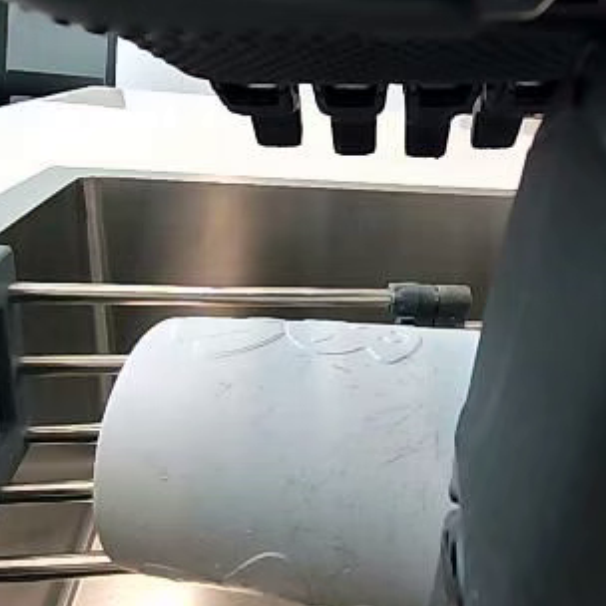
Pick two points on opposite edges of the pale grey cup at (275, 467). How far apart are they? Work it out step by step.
Real size ≈ 5.9 cm
Edges: (255, 591), (299, 322)
Apparent size = √((299 - 255)² + (591 - 322)²) = 273 px
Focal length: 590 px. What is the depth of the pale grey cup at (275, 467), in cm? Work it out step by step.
Distance from the camera = focal length × real size / apparent size = 590 × 5.9 / 273 = 12.8 cm
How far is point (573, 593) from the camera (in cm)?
5.8
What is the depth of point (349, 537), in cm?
12.5
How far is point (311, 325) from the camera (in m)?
0.142
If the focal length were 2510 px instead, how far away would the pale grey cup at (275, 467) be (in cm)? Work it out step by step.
Distance from the camera = focal length × real size / apparent size = 2510 × 5.9 / 273 = 54.2 cm
